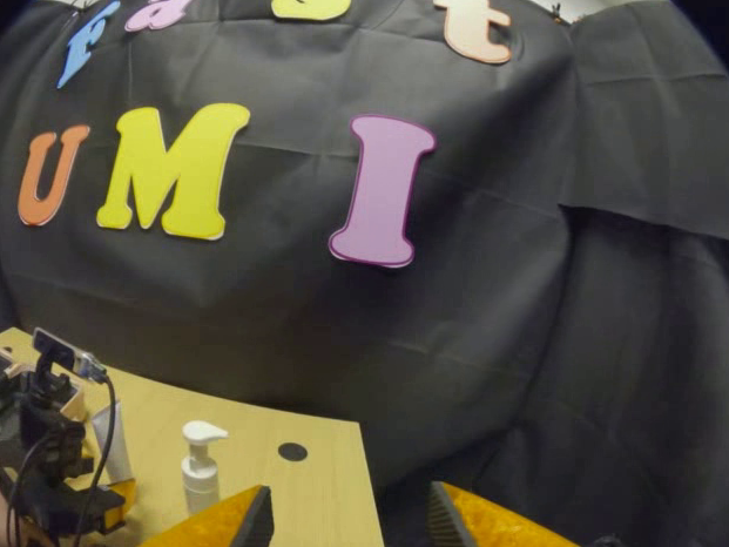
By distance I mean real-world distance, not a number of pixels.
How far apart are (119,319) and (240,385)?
33.8 centimetres

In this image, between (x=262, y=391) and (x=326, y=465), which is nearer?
(x=326, y=465)

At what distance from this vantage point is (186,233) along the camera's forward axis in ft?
2.326

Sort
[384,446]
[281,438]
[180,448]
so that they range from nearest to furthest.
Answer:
[180,448] → [281,438] → [384,446]

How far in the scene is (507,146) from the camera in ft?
2.651

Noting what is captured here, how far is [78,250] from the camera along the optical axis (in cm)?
67.1

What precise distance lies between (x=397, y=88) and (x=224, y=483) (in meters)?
0.953

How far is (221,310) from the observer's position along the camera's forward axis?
73.1 cm

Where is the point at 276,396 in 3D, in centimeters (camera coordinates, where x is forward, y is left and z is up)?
(77.3, 20.1, -31.3)

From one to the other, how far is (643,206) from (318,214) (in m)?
0.728

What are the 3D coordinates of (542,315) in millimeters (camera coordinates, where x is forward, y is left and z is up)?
(855, -458, -108)

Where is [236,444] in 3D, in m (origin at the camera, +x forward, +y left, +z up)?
(0.586, 0.242, -0.357)

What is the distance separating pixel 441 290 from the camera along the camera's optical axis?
80.5 cm

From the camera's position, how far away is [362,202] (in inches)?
28.97

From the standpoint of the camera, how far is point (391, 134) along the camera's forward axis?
2.402 feet

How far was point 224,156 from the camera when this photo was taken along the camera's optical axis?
27.74 inches

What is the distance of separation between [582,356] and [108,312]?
1118 millimetres

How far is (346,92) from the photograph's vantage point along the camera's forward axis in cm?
72.4

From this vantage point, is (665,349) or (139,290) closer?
(665,349)

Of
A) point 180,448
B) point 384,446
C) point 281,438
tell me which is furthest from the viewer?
point 384,446

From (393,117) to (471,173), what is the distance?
22.2cm

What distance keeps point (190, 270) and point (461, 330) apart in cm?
62.6

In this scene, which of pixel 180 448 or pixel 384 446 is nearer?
pixel 180 448
